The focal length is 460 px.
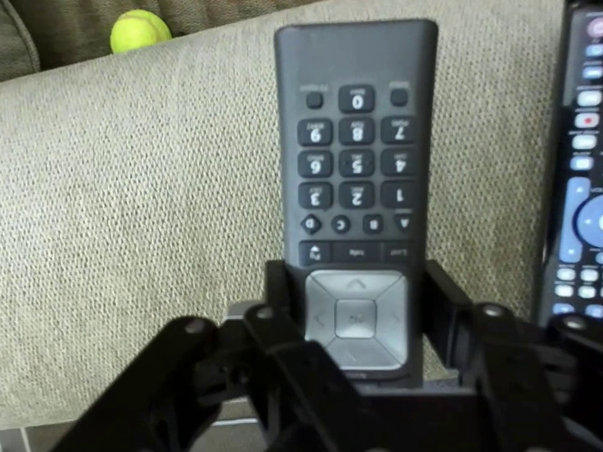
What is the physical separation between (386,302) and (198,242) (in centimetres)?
13.6

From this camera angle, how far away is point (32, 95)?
0.307 meters

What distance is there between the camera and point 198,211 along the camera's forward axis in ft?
0.840

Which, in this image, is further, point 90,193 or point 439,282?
point 90,193

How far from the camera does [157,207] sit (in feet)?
0.845

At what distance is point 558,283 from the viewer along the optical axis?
235 mm

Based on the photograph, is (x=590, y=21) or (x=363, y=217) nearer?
(x=363, y=217)

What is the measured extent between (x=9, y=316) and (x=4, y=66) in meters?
0.251

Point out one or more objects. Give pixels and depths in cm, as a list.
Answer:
- grey-black remote control [355,170]: 14.6 cm

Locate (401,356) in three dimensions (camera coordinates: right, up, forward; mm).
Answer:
(33, -44, 156)

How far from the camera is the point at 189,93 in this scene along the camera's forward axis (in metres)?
0.274

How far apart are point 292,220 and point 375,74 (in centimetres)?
5.2

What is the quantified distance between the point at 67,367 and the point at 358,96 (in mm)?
250

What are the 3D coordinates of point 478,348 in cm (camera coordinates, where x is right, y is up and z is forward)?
(4.0, -2.8, 10.7)

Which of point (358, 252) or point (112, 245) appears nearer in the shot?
point (358, 252)

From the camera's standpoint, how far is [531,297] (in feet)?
0.853

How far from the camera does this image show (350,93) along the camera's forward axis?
142 mm

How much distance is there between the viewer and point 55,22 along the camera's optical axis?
0.498 m
